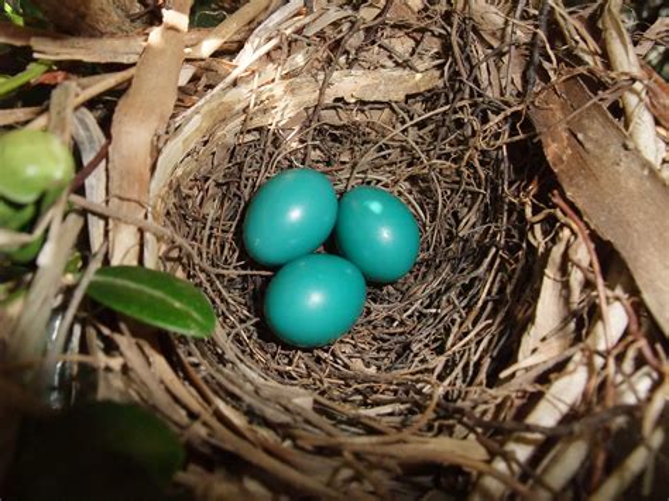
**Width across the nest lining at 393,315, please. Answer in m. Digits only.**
0.088

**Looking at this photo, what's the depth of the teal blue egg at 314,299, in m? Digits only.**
0.248

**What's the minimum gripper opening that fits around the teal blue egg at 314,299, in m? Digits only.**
0.022

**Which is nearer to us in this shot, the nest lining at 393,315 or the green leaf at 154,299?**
green leaf

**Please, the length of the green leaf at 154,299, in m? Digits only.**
0.026

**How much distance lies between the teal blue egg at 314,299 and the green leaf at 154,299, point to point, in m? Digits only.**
0.056

